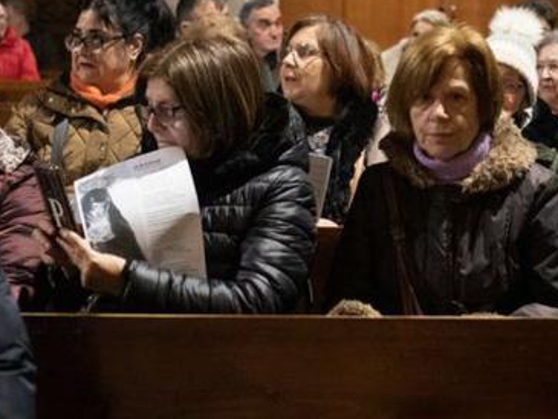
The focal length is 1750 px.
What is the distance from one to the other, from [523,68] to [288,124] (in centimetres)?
167

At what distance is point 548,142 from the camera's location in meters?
5.39

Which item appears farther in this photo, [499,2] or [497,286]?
[499,2]

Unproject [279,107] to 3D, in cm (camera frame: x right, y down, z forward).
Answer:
(0, -22, 371)

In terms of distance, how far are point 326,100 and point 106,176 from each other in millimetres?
1851

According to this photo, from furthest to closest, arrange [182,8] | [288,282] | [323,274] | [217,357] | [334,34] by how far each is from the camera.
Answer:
[182,8] > [334,34] > [323,274] > [288,282] > [217,357]

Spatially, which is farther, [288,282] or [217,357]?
[288,282]

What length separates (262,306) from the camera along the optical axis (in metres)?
3.48

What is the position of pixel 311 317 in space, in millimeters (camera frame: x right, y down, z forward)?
(54, 179, 2927)

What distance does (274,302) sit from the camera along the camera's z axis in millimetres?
3499

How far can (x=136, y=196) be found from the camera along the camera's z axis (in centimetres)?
338

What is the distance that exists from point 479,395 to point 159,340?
54 centimetres

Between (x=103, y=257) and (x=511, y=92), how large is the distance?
2.25 m

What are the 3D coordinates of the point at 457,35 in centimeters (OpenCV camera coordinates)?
(38, -36, 366)

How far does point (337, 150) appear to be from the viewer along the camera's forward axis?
5096mm

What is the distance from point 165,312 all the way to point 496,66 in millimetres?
918

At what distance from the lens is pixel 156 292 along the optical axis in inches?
132

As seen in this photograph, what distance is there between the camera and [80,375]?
3009 mm

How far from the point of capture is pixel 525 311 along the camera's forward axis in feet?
11.5

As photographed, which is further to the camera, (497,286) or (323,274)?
(323,274)

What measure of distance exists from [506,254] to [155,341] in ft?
3.03

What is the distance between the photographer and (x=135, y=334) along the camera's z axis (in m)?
2.97

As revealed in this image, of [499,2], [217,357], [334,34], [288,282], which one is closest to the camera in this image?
[217,357]
